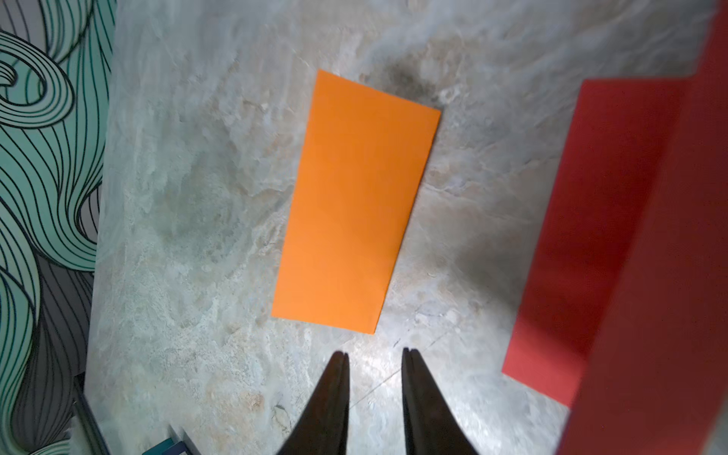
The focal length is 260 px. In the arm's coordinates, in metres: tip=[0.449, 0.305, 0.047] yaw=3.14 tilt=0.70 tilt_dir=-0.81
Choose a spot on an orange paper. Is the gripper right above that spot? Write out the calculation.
Orange paper: pixel (370, 131)
Spot straight below the gripper: (414, 331)
Offset right in the image: about -0.012 m
Offset up in the image: about 0.091 m
Image right, in the arm's axes = (cos(yaw), sin(yaw)) = (cos(3.14), sin(3.14)) = (-1.000, 0.002)
Image up, in the arm's axes = (-sin(yaw), cos(yaw)) = (-0.002, -1.000)
Move = offset right * image right + offset up * image up = -0.012 * (-1.000, 0.002) + 0.091 * (-0.002, -1.000) = (0.012, -0.091) m
Goal = tip + move = (0.449, 0.305) + (0.012, -0.091) = (0.461, 0.214) m
Length of the move = sqrt(0.012^2 + (-0.091)^2) = 0.092 m
Lined up (within 0.02 m)? 0.092 >= 0.02, so no
